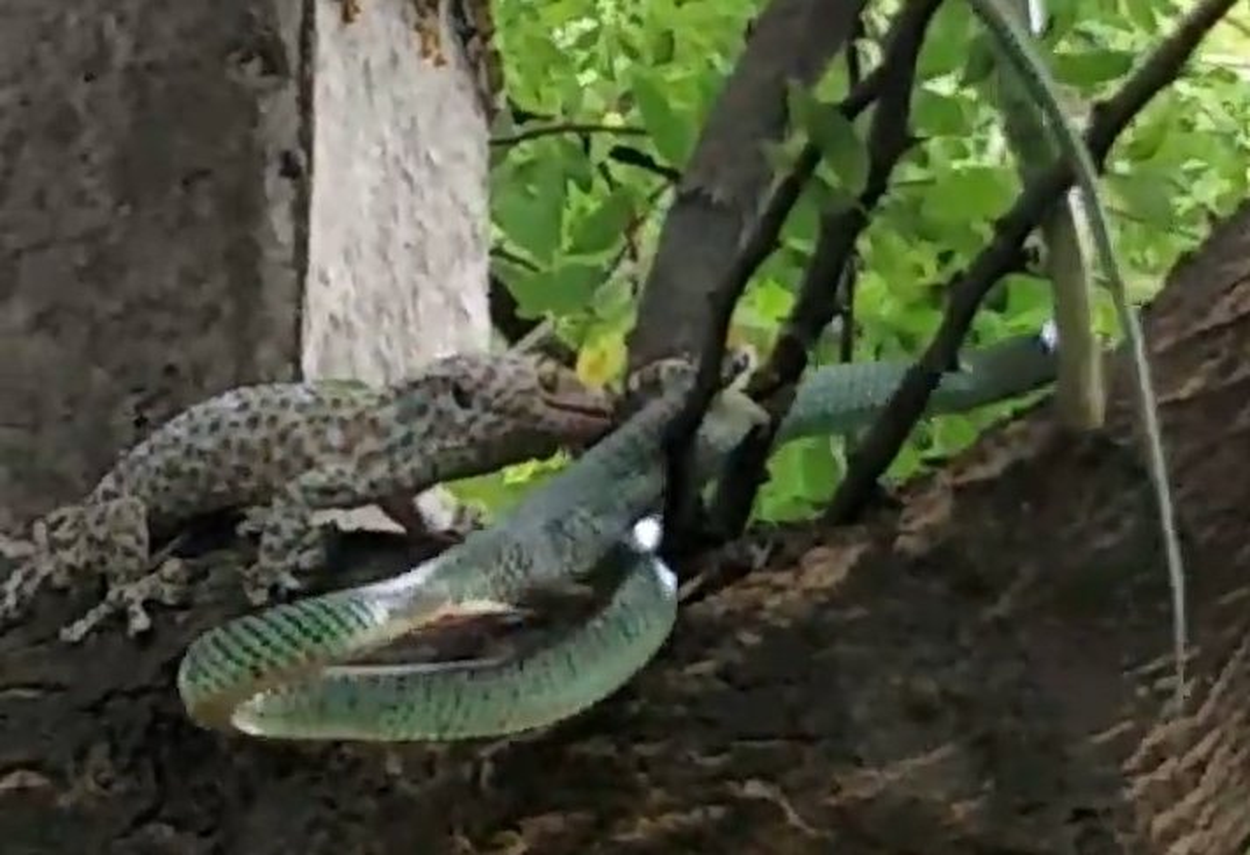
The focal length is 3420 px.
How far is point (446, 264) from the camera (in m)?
1.499
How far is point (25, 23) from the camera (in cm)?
142.3
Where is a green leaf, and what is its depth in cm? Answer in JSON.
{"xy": [831, 139], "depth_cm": 101.2}
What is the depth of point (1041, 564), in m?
1.059
